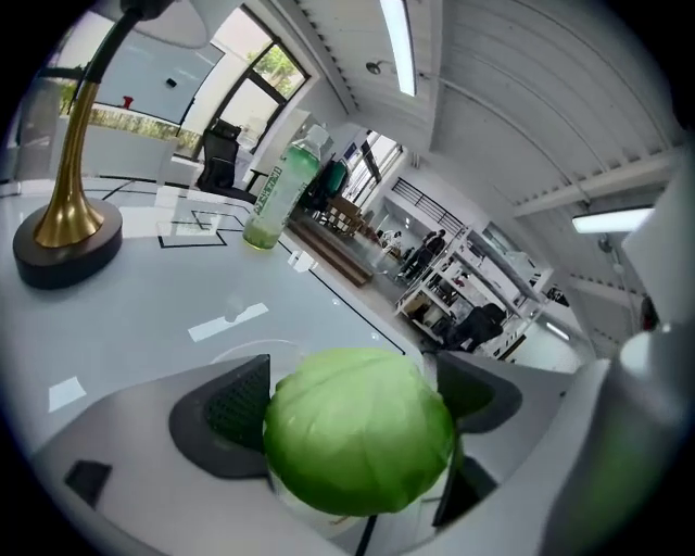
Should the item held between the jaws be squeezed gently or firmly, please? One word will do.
Gently
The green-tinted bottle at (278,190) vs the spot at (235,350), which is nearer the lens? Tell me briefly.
It's the spot at (235,350).
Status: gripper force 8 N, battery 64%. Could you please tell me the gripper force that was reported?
8 N
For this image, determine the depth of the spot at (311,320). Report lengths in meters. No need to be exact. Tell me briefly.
The depth is 0.2 m.
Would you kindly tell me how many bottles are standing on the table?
There is one bottle standing on the table.
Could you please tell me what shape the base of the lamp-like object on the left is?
Its base is a round, flat disc.
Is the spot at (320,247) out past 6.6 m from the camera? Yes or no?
no
